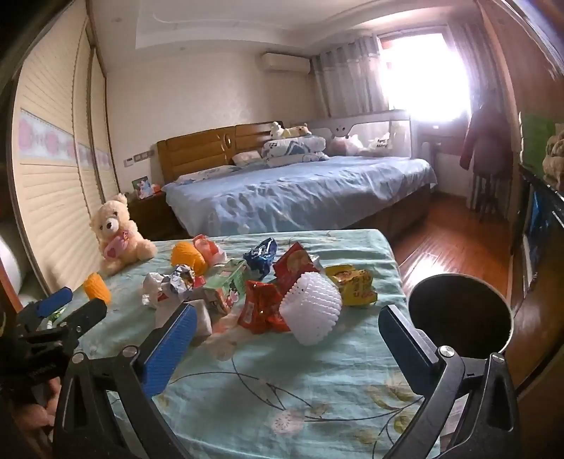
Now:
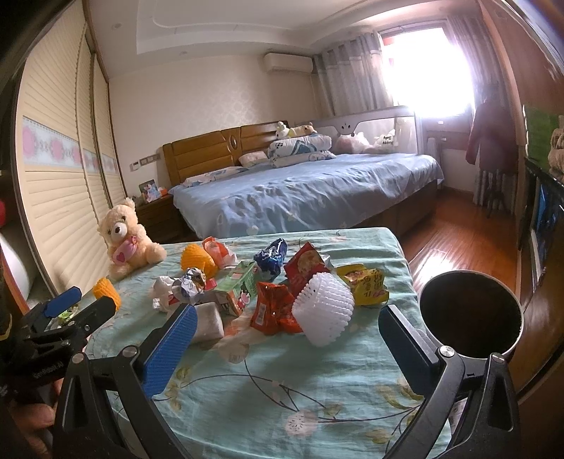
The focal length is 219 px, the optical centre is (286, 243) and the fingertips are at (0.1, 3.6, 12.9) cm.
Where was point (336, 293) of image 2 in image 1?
[324, 292]
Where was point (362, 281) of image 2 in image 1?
[350, 282]
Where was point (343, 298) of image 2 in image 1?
[330, 297]
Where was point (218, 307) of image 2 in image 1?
[206, 304]
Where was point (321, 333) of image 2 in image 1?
[309, 332]
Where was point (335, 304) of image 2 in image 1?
[323, 303]
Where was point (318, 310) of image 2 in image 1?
[305, 309]
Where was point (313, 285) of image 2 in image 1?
[302, 284]
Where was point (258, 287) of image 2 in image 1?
[247, 285]
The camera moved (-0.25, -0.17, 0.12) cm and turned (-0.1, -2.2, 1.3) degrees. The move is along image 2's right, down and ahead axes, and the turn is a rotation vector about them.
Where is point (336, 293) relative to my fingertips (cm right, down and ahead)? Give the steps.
In image 1: (324, 292)
Lens distortion: small
With the camera's turn undone = (324, 292) rotated by (0.1, 2.2, -1.3) degrees = (334, 291)
Parallax in x = 334 − 336 = -2 px, too small to triangulate
Depth by eye ≈ 20.8 cm
Right of the camera ≈ 4.9 cm
Down from the camera ≈ 4.9 cm
From the fingertips = (right, down, depth) − fingertips = (4.9, 4.9, 20.8) − (0.1, 3.6, 12.9) = (4.8, 1.3, 7.9) cm
Between the fingers? no
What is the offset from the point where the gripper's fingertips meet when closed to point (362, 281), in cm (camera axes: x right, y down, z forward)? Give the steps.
In image 1: (350, 282)
Lens distortion: small
With the camera's turn undone = (350, 282) rotated by (0.1, 2.2, -1.3) degrees = (360, 281)
Parallax in x = 360 − 362 = -2 px, too small to triangulate
Depth by eye ≈ 24.9 cm
Right of the camera ≈ 9.2 cm
Down from the camera ≈ 4.6 cm
From the fingertips = (right, down, depth) − fingertips = (9.2, 4.6, 24.9) − (0.1, 3.6, 12.9) = (9.1, 1.0, 12.0) cm
Between the fingers? no
